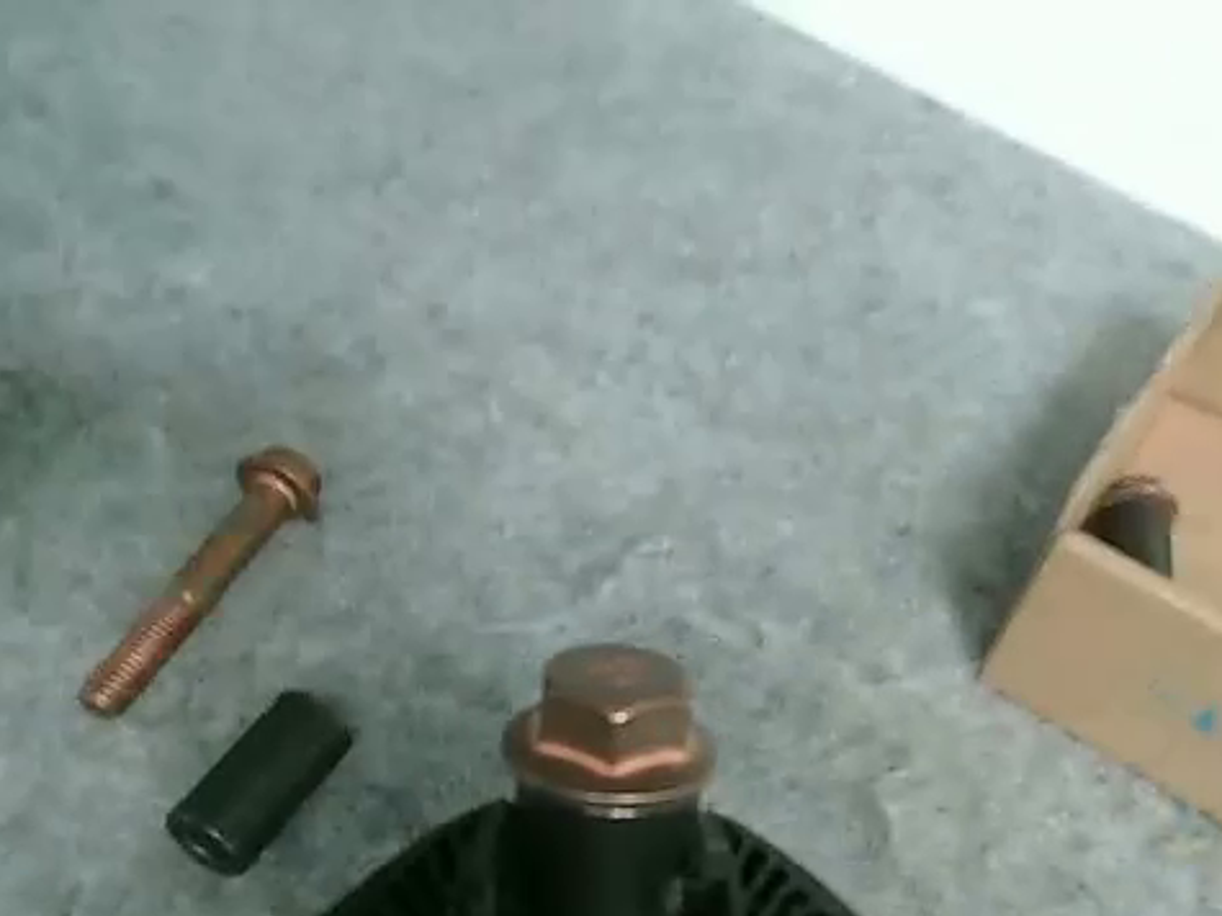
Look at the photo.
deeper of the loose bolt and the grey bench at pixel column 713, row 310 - The grey bench
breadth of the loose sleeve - 1.8 cm
